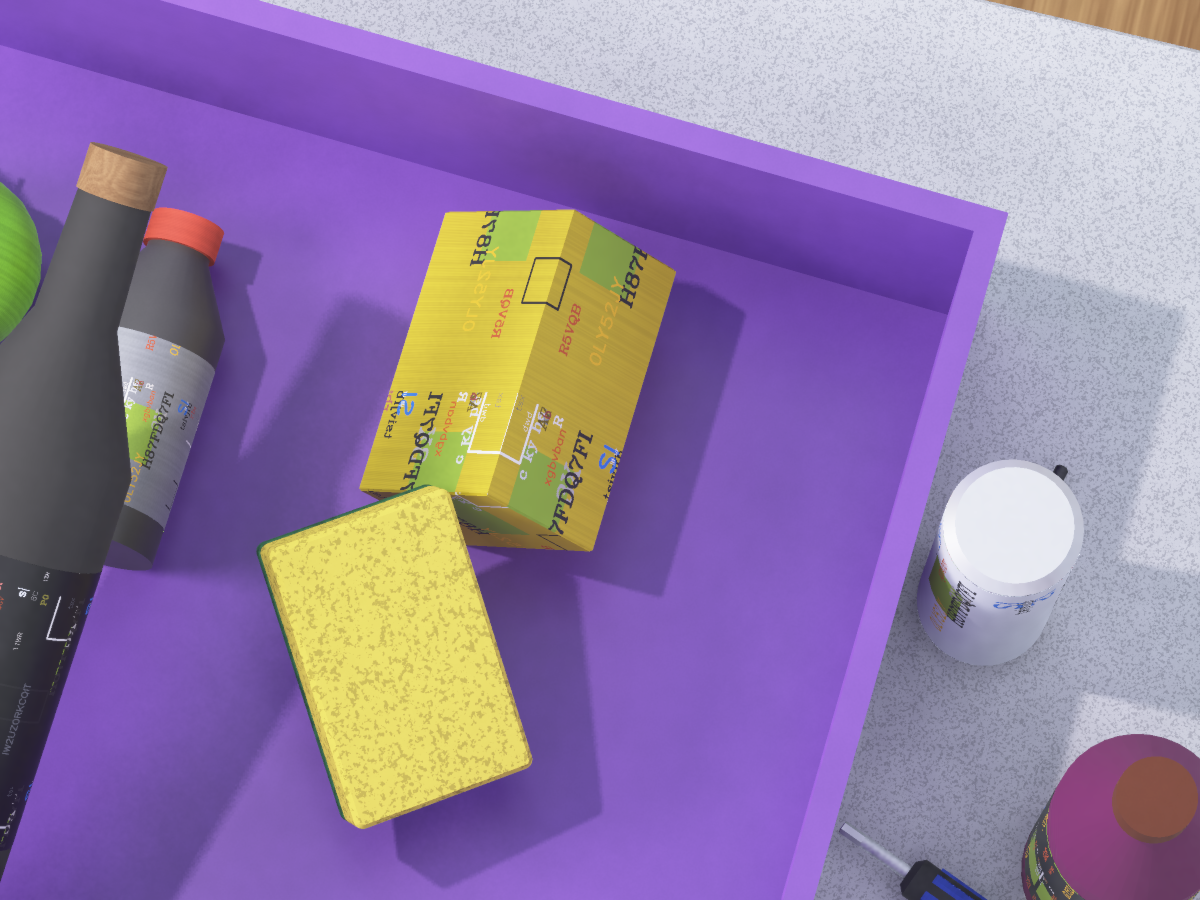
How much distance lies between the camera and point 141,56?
2032mm

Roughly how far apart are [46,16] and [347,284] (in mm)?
163

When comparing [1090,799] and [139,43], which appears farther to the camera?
[139,43]

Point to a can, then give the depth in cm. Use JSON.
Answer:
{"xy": [999, 562], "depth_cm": 189.1}

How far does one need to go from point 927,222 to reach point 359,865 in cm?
33.8

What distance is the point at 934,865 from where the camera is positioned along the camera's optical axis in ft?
6.514

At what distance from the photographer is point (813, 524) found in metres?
2.029

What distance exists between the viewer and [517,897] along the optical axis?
6.525ft

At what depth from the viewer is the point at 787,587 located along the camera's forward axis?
2022mm

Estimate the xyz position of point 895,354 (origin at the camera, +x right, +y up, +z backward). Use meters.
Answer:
(0.120, 0.039, -2.047)

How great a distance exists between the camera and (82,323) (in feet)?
6.094

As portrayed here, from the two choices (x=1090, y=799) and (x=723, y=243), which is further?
(x=723, y=243)

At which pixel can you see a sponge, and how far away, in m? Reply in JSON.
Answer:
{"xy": [394, 655], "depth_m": 1.928}

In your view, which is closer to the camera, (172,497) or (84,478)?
(84,478)

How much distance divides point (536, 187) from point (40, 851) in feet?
1.095

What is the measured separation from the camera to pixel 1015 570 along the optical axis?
189.1 cm

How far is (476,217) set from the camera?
1999mm

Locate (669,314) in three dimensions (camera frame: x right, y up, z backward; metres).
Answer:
(0.028, 0.055, -2.049)

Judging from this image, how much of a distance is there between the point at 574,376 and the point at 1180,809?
30.0cm
